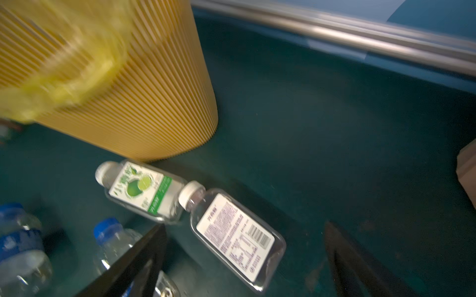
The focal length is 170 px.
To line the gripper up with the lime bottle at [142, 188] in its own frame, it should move 5.9 inches left and 3.9 inches down.
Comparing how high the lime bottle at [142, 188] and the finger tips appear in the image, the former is higher.
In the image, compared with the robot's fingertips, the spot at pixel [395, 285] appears lower.
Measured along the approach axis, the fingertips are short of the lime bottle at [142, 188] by 5.6 inches.
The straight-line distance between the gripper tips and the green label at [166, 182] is 8.0 inches.
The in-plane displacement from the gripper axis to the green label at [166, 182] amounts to 4.5 inches left and 3.6 inches down.
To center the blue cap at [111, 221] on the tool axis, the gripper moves 7.5 inches left and 5.2 inches down.
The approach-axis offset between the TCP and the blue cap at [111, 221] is 4.4 inches.
